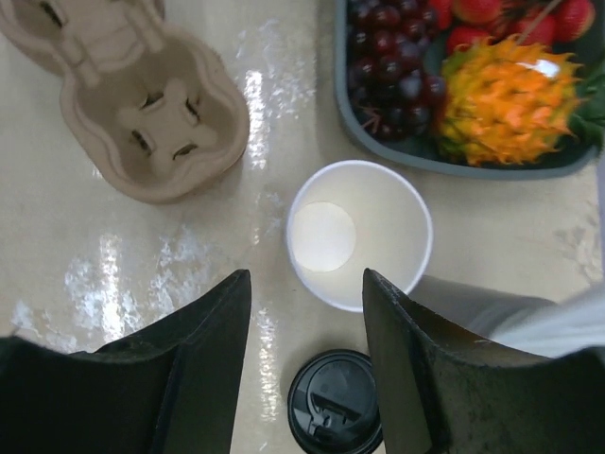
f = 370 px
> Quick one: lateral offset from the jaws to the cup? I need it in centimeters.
right by 3.2 cm
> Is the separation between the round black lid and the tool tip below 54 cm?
yes
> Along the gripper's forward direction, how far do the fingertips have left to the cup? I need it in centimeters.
12.0 cm
